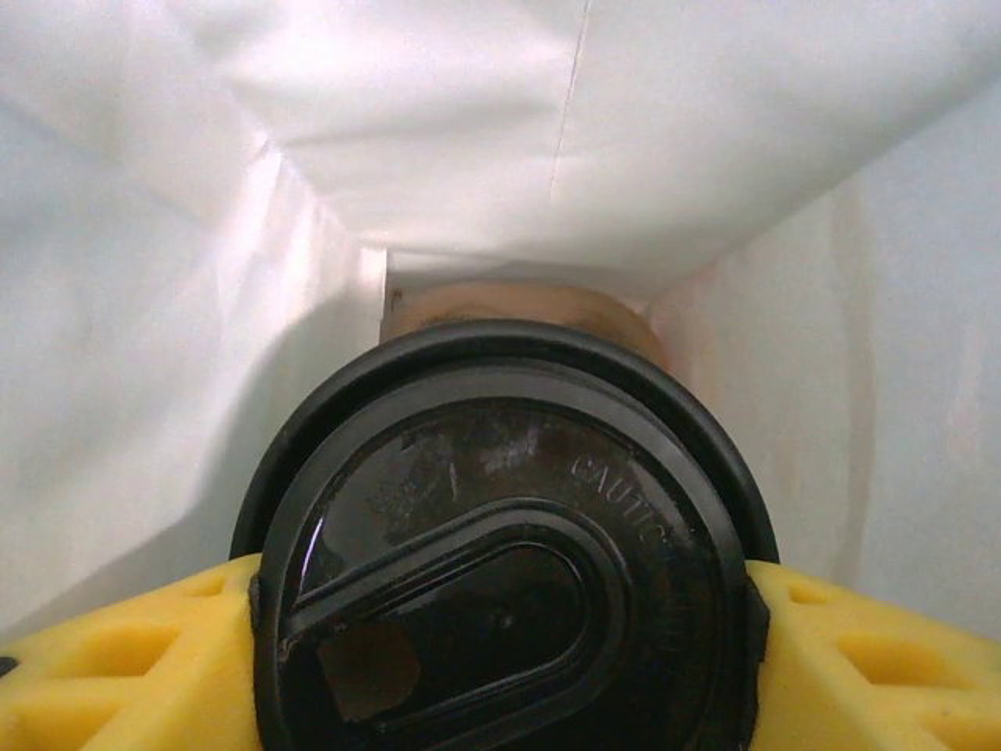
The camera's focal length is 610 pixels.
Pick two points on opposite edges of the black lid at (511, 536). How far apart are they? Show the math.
True size: about 8.1 cm
Edges: (235, 536), (771, 536)
Apparent size = 771 - 235 = 536 px
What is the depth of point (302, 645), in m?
0.077
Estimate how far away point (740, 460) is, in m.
0.093
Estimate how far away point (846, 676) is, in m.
0.061
